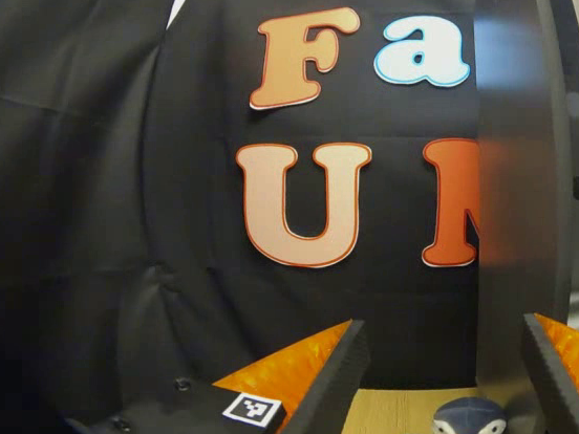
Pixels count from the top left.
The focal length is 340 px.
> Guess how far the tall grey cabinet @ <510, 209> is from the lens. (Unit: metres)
Approx. 0.334 meters.
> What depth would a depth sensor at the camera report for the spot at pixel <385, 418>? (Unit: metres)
Approx. 0.593 meters.
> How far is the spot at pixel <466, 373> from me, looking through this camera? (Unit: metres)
Approx. 0.624 meters.
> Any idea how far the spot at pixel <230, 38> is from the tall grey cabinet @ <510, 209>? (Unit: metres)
Approx. 0.881 meters.
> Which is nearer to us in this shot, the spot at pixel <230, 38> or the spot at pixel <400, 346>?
The spot at pixel <400, 346>.
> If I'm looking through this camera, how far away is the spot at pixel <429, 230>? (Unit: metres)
Approx. 0.620 meters.
